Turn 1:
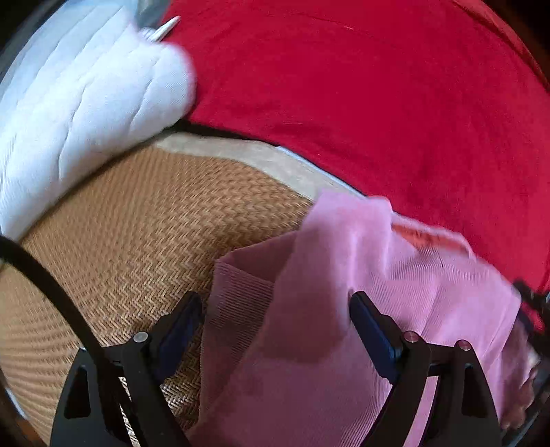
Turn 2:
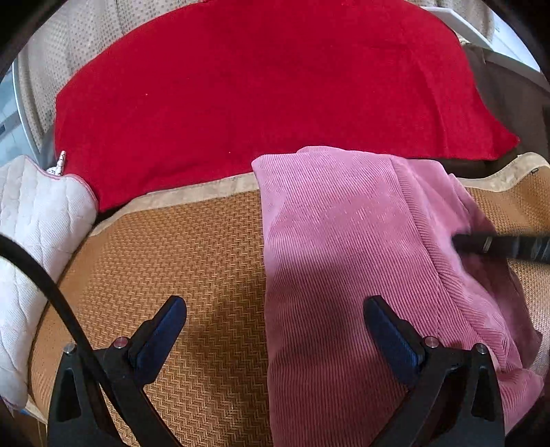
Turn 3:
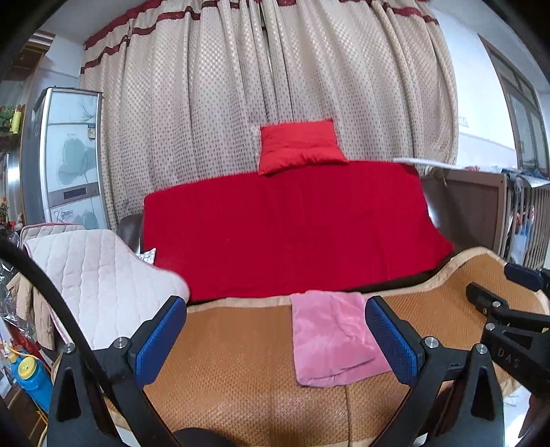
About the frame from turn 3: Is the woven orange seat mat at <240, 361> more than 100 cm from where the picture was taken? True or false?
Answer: false
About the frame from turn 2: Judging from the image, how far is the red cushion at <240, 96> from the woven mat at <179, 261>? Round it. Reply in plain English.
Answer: About 32 cm.
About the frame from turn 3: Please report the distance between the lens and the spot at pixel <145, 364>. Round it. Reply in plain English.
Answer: The camera is 6 cm from the spot at pixel <145, 364>.
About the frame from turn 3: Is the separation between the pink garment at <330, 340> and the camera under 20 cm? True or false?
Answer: false
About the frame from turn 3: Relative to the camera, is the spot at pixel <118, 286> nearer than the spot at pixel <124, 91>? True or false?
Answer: true
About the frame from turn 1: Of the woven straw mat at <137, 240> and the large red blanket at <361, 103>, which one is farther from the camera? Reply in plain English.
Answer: It's the large red blanket.
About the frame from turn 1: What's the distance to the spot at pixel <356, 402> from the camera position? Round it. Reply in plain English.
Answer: Depth: 9 cm.
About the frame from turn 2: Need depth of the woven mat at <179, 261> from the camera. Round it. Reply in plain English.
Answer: It's 23 cm away.
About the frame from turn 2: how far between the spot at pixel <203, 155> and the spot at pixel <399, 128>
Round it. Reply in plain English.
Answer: The distance is about 38 cm.
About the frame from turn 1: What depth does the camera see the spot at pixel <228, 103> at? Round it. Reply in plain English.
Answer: Depth: 27 cm.
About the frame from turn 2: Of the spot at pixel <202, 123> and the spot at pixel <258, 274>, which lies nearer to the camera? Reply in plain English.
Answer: The spot at pixel <258, 274> is closer.
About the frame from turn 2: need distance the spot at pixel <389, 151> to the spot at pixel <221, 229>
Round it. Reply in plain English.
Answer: About 33 cm apart.
